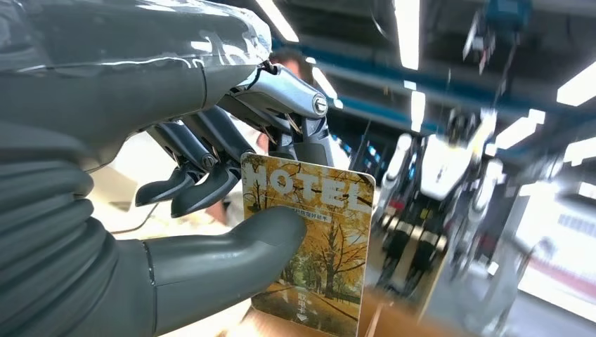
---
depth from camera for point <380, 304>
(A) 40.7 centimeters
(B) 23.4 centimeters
(B) 23.4 centimeters
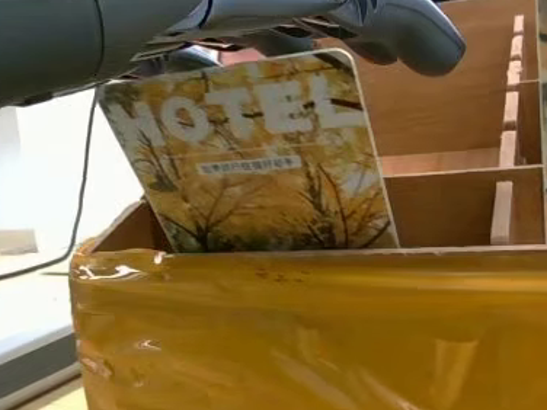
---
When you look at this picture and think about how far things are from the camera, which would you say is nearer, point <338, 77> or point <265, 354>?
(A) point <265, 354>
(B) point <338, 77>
(B) point <338, 77>
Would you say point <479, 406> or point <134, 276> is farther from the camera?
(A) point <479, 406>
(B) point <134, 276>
(B) point <134, 276>
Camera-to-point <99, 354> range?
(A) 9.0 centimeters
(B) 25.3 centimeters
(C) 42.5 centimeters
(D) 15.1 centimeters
(D) 15.1 centimeters
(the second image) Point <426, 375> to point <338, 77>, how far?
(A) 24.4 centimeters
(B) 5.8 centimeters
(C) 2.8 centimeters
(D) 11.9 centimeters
(B) 5.8 centimeters
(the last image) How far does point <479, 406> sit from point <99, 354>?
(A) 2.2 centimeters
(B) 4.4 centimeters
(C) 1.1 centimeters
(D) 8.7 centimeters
(D) 8.7 centimeters
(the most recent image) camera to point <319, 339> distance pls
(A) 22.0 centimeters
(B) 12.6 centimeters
(B) 12.6 centimeters
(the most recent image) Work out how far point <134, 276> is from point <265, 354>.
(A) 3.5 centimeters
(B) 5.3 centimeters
(A) 3.5 centimeters
